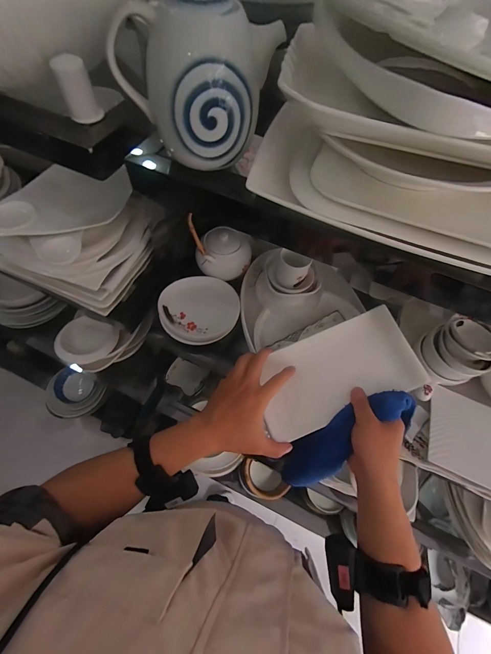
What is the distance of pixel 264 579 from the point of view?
285 mm

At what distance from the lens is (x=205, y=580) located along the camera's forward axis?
0.25m

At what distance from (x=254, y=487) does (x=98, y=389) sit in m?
0.82

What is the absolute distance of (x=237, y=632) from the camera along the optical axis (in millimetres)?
205

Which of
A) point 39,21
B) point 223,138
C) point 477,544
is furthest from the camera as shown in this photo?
point 477,544

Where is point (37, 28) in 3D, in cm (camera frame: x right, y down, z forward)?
(-26.5, -38.1, 36.9)

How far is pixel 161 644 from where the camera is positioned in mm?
181

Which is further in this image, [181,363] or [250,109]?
[181,363]

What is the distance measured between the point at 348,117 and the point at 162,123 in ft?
0.67

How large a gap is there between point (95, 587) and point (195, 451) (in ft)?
0.58

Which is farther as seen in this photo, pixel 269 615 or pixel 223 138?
pixel 223 138

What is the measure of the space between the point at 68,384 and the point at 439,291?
84.04 inches

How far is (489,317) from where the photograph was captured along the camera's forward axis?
1658mm

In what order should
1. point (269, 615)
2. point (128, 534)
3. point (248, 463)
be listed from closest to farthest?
1. point (269, 615)
2. point (128, 534)
3. point (248, 463)

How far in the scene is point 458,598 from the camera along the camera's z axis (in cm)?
105.0

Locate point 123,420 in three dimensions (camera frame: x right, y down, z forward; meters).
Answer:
(-0.572, 0.435, 1.353)

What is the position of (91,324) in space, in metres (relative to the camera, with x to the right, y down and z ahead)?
(-0.484, -0.007, 0.910)

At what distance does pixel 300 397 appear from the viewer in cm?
45.5

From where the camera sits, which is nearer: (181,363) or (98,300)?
(98,300)

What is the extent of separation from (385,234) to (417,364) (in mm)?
215

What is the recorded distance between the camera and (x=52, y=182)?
646 millimetres

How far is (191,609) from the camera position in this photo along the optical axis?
21.1cm

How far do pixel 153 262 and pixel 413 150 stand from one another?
1.902ft
